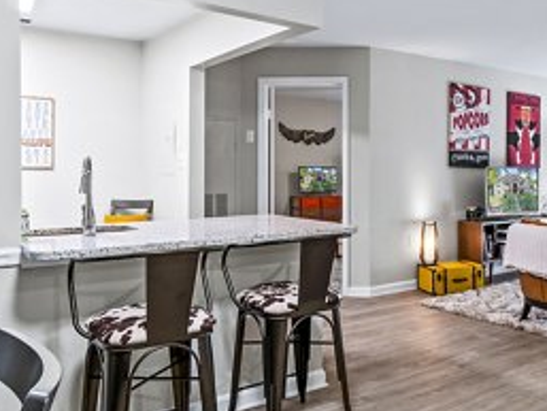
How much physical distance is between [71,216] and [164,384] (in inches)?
134

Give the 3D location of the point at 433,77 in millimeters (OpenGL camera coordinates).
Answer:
(1735, 1399, -6124)

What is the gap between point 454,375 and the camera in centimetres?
342

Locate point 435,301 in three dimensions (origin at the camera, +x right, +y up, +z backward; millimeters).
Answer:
(1523, -905, -5358)

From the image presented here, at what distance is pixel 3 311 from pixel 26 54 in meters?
3.75

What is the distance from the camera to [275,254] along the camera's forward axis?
10.8ft

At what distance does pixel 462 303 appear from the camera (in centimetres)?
516

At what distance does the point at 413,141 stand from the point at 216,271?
3452 millimetres

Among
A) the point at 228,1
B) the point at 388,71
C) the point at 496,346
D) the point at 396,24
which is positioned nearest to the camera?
the point at 228,1

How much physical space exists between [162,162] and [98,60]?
1209mm

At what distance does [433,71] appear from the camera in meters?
6.13

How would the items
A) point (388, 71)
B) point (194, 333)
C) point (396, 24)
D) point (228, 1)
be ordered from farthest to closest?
point (388, 71), point (396, 24), point (228, 1), point (194, 333)

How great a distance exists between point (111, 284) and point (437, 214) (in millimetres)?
4184

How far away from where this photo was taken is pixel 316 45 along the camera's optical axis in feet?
19.0

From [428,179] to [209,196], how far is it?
7.46 ft

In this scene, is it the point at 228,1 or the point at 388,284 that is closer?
the point at 228,1

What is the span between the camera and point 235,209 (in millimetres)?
5905

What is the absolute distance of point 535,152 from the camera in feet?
22.7

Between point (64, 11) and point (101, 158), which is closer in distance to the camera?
point (64, 11)

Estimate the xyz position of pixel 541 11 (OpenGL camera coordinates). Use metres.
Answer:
(2.04, 1.50, -4.11)

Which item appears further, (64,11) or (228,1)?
(64,11)

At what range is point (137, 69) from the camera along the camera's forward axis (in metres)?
6.22

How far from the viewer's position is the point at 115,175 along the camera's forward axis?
6204mm
